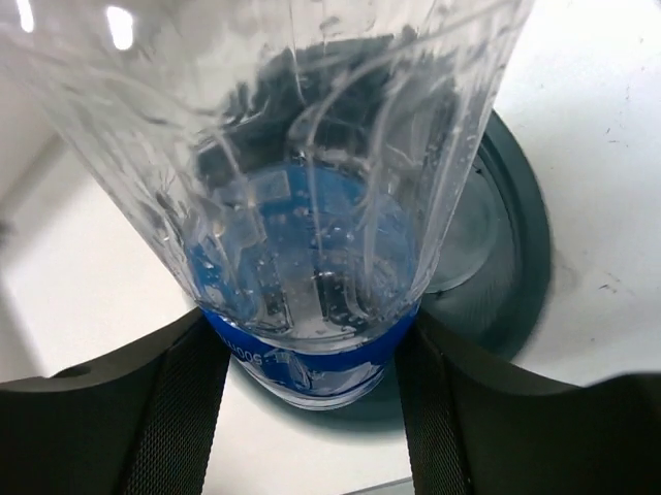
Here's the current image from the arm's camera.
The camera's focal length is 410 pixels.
**From where this photo was taken, how far away is pixel (153, 353), in centimeters? Tell me briefly.**
9.0 cm.

**How much more depth does pixel (69, 271) have than pixel (596, 173), in centimeters? Tell me briefly.**
33.5 cm, approximately.

**Determine the additional camera distance of pixel (168, 410) over pixel (98, 421). Answer in centimeters. Tell me briefly.**
Something like 2.7 cm.

**What's the range from the camera to pixel (617, 357), in centimeters? Tell me briefly.**
Its depth is about 39.1 cm.

**What distance separates pixel (595, 121) from the camera, in centimeters? Tell me briefly.**
Pixel (595, 121) sits about 36.8 cm away.

